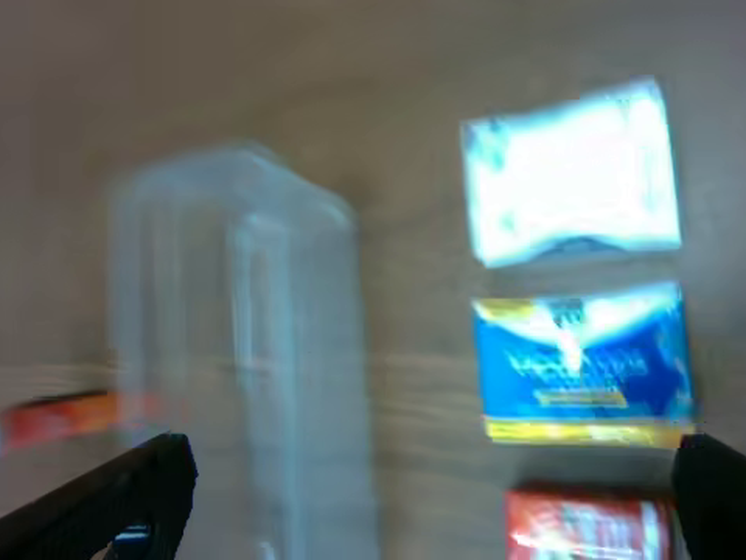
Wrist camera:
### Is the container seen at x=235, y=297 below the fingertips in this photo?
no

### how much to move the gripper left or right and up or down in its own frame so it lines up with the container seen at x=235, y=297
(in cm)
16.1 cm to the left, 11.8 cm down

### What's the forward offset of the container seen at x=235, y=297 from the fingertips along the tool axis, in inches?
11.9 in

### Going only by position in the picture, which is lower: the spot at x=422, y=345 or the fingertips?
the fingertips

